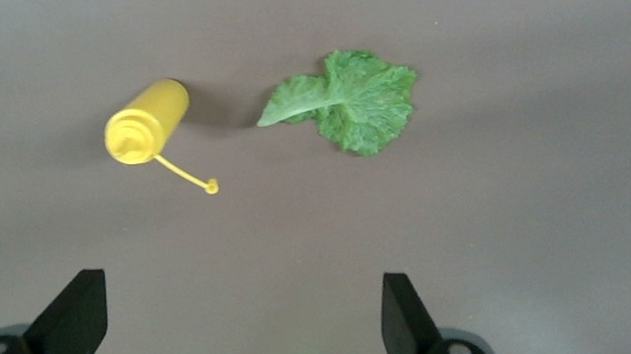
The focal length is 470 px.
[request] From the camera's view, would pushing the bottle seen at 145,123 on its left side make it slide toward the lettuce seen at 348,100?
[reply] yes
[request] To slide the bottle seen at 145,123 away from the lettuce seen at 348,100, which way do I push it, left or right, from the camera's view?
[reply] left
